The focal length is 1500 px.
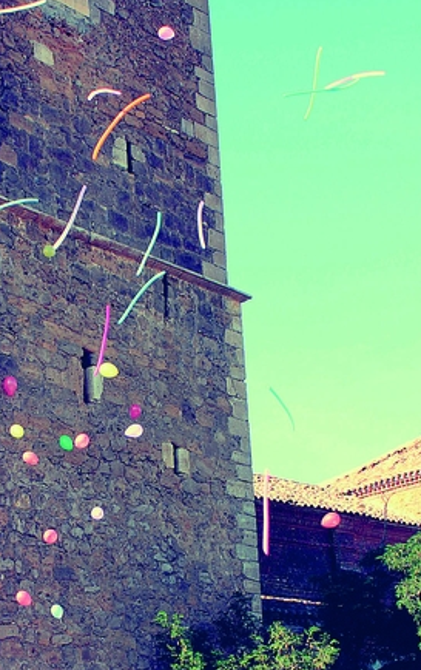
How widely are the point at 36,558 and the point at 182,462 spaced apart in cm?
285

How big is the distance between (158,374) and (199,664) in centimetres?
353

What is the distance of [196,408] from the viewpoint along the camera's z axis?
18.1 metres

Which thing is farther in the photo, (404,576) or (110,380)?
(404,576)

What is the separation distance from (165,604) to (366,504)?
13.0 m

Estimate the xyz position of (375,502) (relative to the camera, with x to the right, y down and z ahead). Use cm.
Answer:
(333, 339, 3038)

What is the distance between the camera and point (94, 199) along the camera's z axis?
17.7 metres

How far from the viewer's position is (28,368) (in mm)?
16020

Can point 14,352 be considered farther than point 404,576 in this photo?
No

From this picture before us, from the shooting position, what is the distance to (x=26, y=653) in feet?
48.7

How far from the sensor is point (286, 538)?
23.8m

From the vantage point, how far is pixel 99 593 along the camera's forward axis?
15934 mm

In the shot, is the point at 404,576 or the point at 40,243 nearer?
the point at 40,243

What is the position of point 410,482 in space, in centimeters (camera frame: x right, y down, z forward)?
(399, 294, 3006)

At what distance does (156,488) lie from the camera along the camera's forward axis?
17165mm

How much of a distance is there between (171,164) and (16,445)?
5037 mm

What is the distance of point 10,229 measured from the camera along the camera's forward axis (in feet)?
53.5

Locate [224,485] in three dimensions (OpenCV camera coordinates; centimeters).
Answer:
(17, 183, 1818)

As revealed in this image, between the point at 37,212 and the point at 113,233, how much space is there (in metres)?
1.35

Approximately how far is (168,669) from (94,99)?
6.83 metres

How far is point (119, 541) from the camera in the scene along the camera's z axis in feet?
53.9
